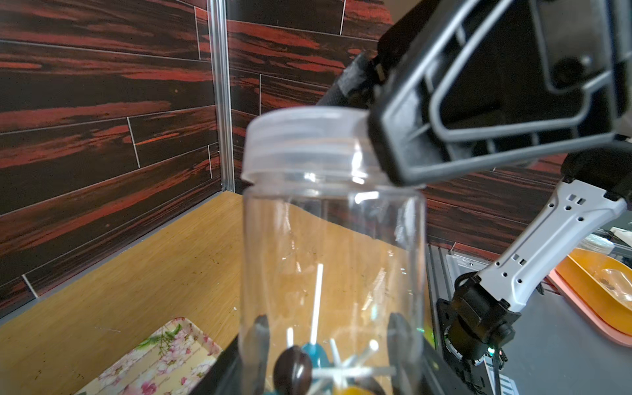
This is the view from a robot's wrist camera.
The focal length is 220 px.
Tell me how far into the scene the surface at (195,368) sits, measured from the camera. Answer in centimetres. 33.8 cm
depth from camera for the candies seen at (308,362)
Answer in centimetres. 5.7 cm
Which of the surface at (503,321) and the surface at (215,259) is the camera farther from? the surface at (215,259)
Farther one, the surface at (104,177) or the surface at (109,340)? the surface at (104,177)
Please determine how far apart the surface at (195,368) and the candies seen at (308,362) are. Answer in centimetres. 39.6 cm
